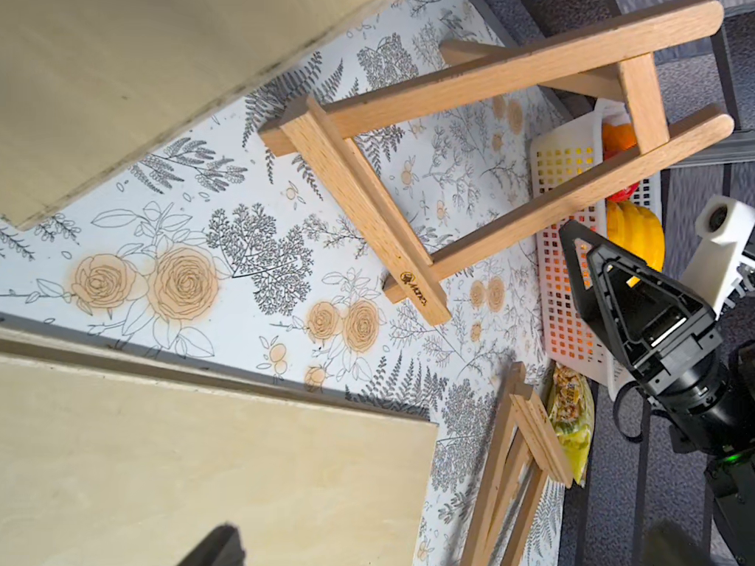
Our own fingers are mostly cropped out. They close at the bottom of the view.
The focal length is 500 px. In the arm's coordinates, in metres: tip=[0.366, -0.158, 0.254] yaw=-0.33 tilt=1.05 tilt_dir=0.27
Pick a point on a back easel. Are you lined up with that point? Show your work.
Back easel: pixel (600, 61)
Where the gripper would land if lowered straight down: (34, 401)
Gap right in the image ≈ 0.193 m
Gap up in the image ≈ 0.164 m
Image right, in the arm's axes = (cos(yaw), sin(yaw)) = (cos(-0.33), sin(-0.33)) = (0.946, -0.324)
Image up, in the arm's axes = (-sin(yaw), cos(yaw)) = (0.324, 0.946)
Move = gap right · image right + gap up · image up = 0.193 · (0.946, -0.324) + 0.164 · (0.324, 0.946) = (0.236, 0.093) m
Target = tip + move = (0.366, -0.158) + (0.236, 0.093) = (0.602, -0.065) m
Length of the move = √(0.236² + 0.093²) = 0.254 m
Lined up (within 0.02 m)? 0.254 ≥ 0.02, so no
